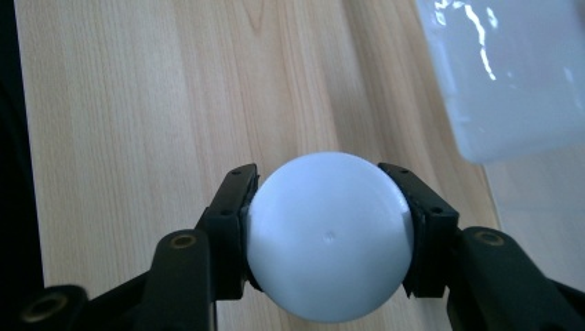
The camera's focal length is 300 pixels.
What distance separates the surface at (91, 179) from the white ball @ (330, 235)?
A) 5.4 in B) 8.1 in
A)

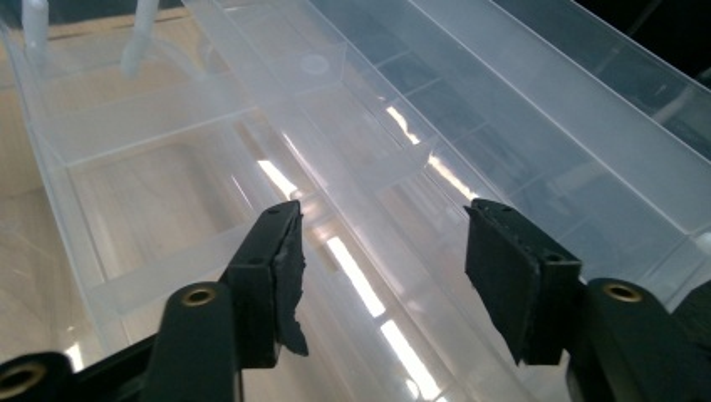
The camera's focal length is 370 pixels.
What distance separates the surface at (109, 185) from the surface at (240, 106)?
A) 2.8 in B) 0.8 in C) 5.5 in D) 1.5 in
C)

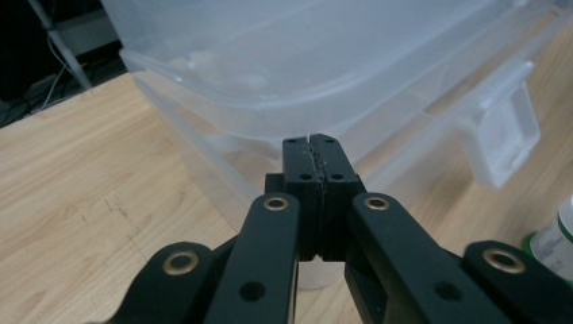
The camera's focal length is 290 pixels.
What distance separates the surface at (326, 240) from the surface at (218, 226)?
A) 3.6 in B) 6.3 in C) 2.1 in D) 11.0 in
B)

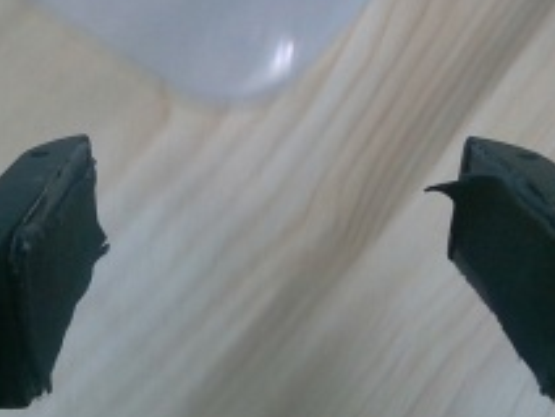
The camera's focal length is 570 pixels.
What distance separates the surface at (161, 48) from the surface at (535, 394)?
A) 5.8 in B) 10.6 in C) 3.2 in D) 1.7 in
A)

